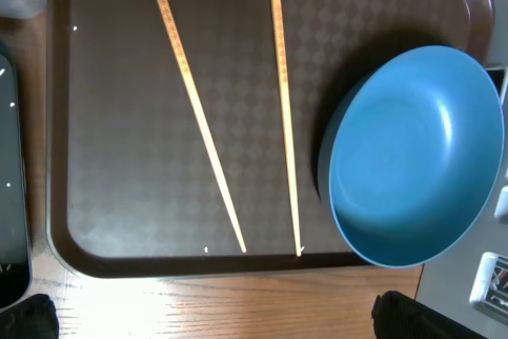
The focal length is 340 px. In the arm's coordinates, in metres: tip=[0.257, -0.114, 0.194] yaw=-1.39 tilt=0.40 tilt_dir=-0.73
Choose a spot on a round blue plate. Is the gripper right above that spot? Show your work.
Round blue plate: at (414, 164)
Where the gripper would land: (134, 181)
Offset right in the image ≈ 0.292 m
Offset up in the image ≈ 0.006 m
Image right, in the arm's axes = (cos(yaw), sin(yaw)) = (cos(-1.39), sin(-1.39)) = (0.180, -0.984)
Image up, in the arm's axes = (-sin(yaw), cos(yaw)) = (0.984, 0.180)
Move = offset right · image right + offset up · image up = 0.292 · (0.180, -0.984) + 0.006 · (0.984, 0.180) = (0.058, -0.286) m
New position = tip + move = (0.257, -0.114) + (0.058, -0.286) = (0.315, -0.400) m
Distance to move = √(0.058² + (-0.286)²) = 0.292 m
Lined up (within 0.02 m)? 0.292 ≥ 0.02, so no
